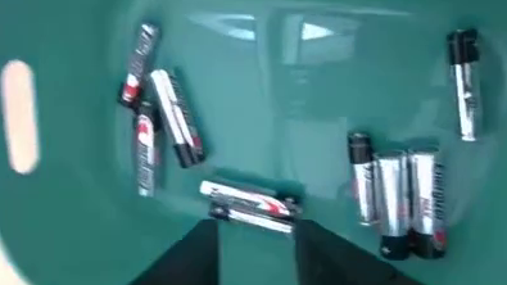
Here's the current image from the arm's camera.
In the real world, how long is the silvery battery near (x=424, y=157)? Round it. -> Around 5cm
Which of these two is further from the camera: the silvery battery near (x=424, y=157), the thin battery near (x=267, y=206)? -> The thin battery
